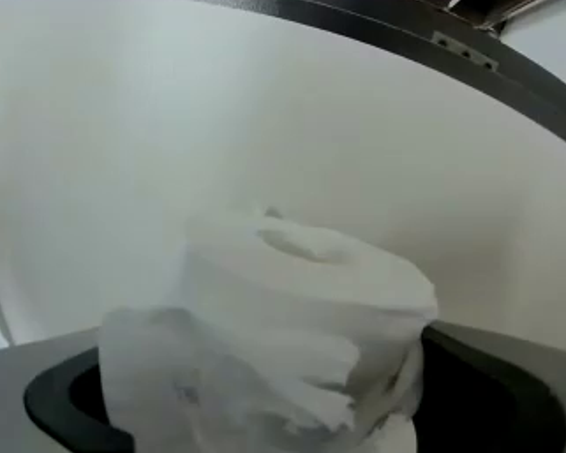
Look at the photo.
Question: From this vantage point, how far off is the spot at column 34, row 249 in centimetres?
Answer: 22.3 cm.

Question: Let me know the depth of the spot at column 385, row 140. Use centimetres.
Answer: 13.0 cm.

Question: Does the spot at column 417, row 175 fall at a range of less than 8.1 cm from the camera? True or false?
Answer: False.

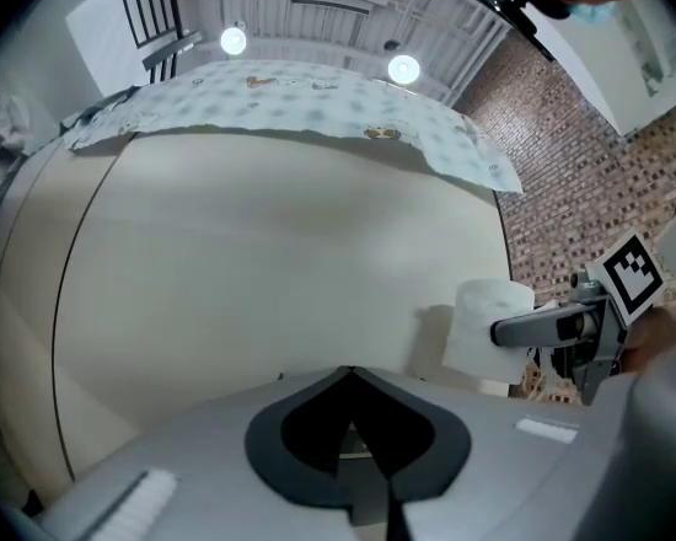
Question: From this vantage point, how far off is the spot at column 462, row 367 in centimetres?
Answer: 15.2 cm.

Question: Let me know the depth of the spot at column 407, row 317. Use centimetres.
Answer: 23.7 cm.

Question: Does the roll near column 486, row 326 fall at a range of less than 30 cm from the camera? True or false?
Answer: True.

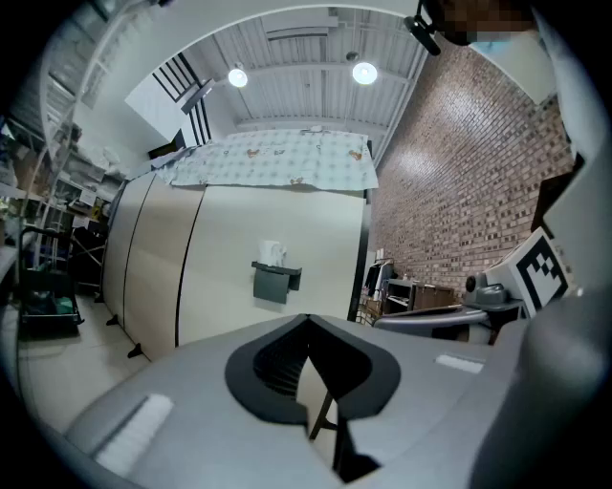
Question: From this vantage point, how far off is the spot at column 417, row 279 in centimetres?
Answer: 207.6 cm.

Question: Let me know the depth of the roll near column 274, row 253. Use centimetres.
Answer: 54.6 cm.

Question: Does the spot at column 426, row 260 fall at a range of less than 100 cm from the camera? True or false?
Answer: False.

